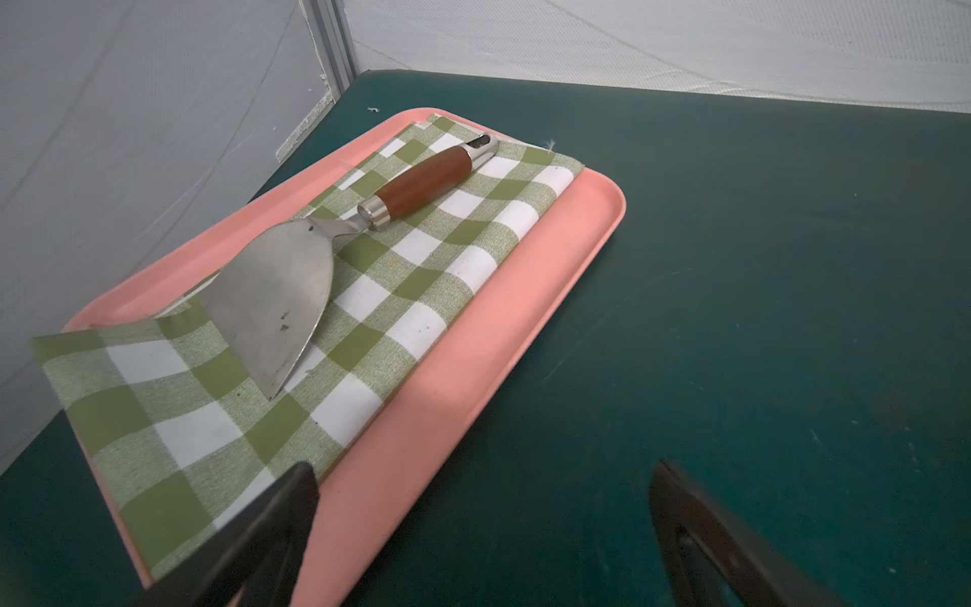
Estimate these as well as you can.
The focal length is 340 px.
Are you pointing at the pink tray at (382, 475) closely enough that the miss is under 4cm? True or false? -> false
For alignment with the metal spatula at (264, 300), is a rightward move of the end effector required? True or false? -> false
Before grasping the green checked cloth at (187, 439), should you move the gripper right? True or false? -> false
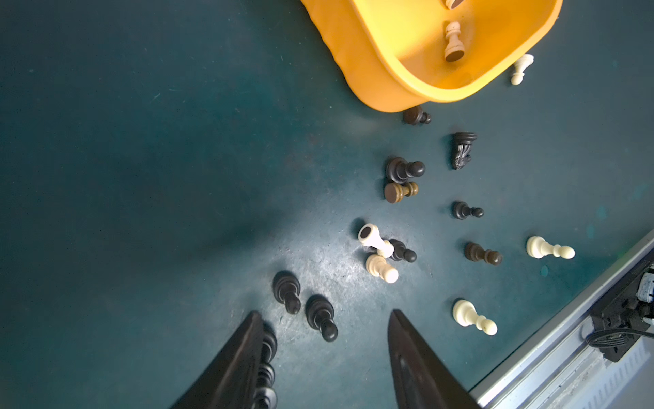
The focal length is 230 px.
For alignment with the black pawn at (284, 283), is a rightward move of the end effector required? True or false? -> false
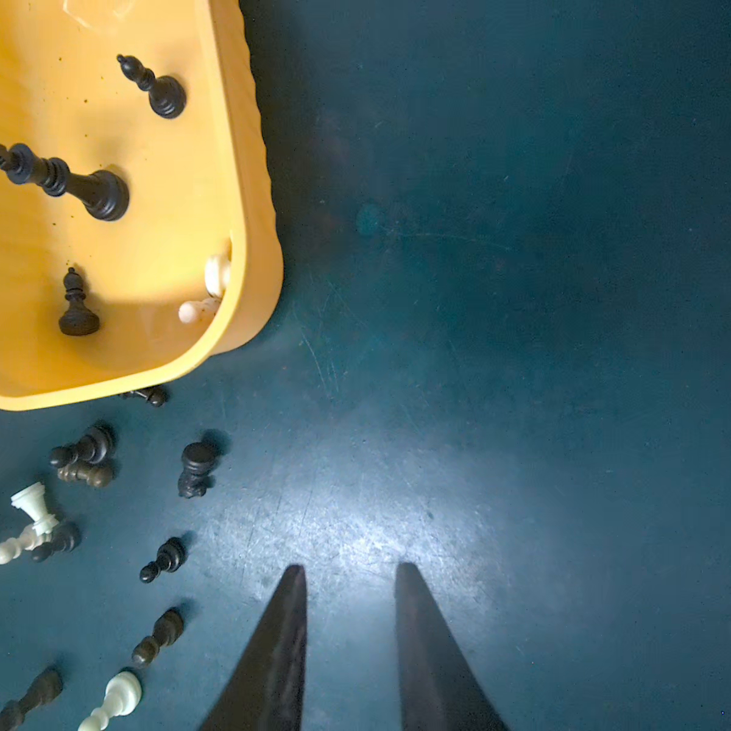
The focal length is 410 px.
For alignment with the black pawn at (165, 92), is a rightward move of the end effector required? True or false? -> false
